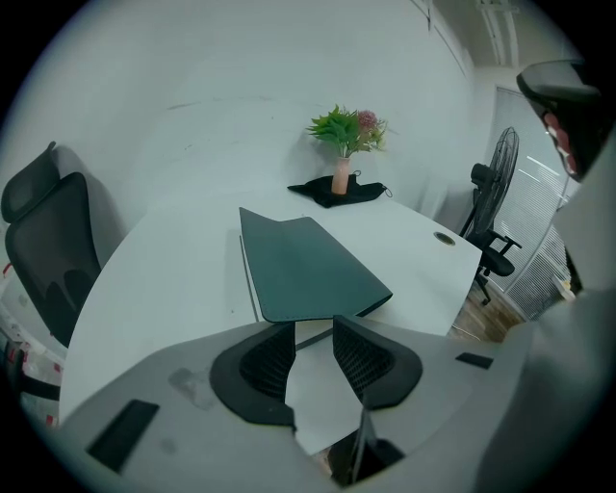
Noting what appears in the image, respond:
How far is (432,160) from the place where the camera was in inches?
34.29

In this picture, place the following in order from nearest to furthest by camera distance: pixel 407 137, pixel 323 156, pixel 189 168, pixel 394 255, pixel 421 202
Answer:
pixel 394 255 < pixel 189 168 < pixel 323 156 < pixel 407 137 < pixel 421 202

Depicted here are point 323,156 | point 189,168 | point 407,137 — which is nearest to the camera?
point 189,168

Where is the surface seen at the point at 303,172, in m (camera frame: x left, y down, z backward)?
(0.032, -0.278, -0.528)

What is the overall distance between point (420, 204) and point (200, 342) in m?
1.543

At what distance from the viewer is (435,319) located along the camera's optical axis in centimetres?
13.9

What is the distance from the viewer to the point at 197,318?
0.122m

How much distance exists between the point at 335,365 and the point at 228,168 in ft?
1.776

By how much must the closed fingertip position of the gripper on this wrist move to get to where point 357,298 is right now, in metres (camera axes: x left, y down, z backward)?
(-0.041, 0.005, -0.036)

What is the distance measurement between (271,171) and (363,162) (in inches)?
17.21

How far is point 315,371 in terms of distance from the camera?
0.328 ft

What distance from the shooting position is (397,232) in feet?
1.019

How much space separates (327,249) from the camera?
0.203 meters

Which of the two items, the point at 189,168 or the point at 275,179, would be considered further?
the point at 275,179

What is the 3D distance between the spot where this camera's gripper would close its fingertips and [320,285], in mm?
43

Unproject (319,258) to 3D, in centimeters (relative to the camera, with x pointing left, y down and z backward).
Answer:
(-0.9, 1.8, -18.5)

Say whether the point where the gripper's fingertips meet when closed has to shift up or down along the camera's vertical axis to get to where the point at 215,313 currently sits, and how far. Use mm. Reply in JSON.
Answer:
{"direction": "down", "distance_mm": 21}

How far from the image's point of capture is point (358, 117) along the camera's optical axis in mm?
358

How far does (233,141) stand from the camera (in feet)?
1.184

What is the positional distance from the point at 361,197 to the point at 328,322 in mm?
434

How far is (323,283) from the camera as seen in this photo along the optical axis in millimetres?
154

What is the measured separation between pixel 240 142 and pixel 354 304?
0.521 meters

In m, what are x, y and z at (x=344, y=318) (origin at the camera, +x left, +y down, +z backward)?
(-0.024, 0.054, -0.099)

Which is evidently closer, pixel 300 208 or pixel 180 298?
pixel 180 298

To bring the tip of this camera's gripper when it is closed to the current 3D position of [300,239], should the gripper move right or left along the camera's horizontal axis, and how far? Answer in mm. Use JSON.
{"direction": "left", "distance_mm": 25}

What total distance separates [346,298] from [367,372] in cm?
8.2

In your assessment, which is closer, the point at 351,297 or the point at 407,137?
the point at 351,297
